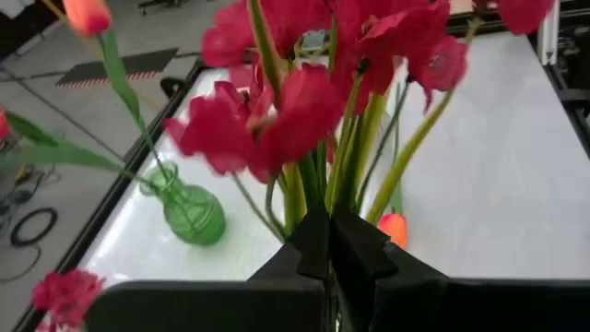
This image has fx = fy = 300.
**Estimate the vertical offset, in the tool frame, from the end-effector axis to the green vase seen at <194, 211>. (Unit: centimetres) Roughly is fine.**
down by 13 centimetres

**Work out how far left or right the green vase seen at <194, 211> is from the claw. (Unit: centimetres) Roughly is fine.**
left by 15 centimetres

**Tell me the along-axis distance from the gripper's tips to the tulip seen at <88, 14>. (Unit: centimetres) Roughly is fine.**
19 centimetres

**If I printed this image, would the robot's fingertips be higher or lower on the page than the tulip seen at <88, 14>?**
lower

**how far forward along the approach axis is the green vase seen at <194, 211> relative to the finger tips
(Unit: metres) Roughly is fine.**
0.25 metres

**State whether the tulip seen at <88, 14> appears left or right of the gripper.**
left

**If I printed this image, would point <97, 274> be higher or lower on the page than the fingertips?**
lower

